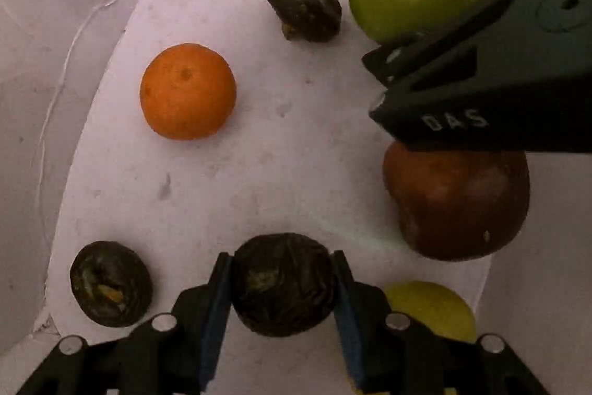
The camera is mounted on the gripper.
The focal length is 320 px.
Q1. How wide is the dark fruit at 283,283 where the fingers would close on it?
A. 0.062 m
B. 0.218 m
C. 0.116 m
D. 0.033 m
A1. D. 0.033 m

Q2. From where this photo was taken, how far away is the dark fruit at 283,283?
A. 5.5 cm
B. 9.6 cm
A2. B. 9.6 cm

